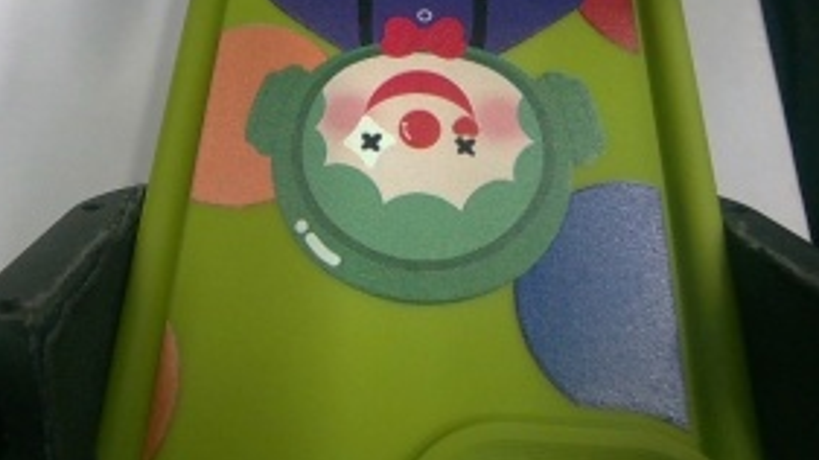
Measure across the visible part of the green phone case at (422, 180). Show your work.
Actual size ≈ 7.0 cm
Endpoints: (150, 180), (712, 180)
Size in the image = 712 − 150 = 562 px
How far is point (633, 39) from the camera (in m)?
0.085
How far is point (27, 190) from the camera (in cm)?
17.0
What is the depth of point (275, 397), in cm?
7.1
